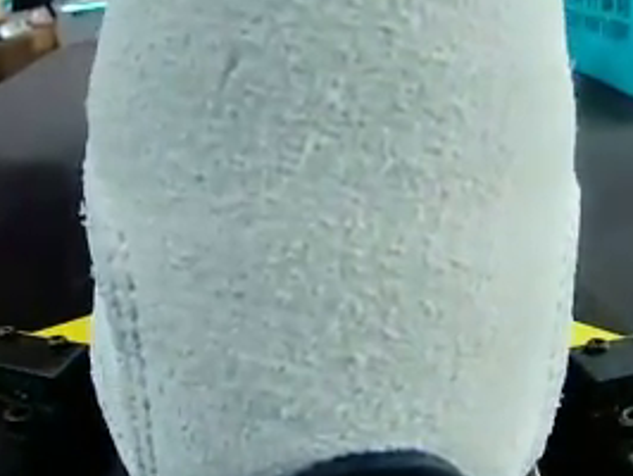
Query: the surface at <84, 279> vs the surface at <63, 343>, which is further away
[1] the surface at <63, 343> [2] the surface at <84, 279>
Result: [2] the surface at <84, 279>
Query: Estimate the camera's range to the surface at <565, 165>.
[1] 3.3 cm [2] 5.5 cm
Result: [2] 5.5 cm
Query: which one closer to camera, the surface at <224, 322> or the surface at <79, 63>?
[1] the surface at <224, 322> [2] the surface at <79, 63>
Result: [1] the surface at <224, 322>
Query: Which is farther away in this picture, the surface at <36, 39> or the surface at <610, 317>?
[1] the surface at <610, 317> [2] the surface at <36, 39>
Result: [2] the surface at <36, 39>
Query: Measure the surface at <36, 39> to the surface at <224, 322>, straight line.
[1] 195.5 cm [2] 281.9 cm
Result: [1] 195.5 cm
Query: If you stretched a string from the surface at <79, 63> straight to the surface at <565, 165>, how long would it be?
[1] 64.8 cm [2] 121.8 cm
Result: [1] 64.8 cm
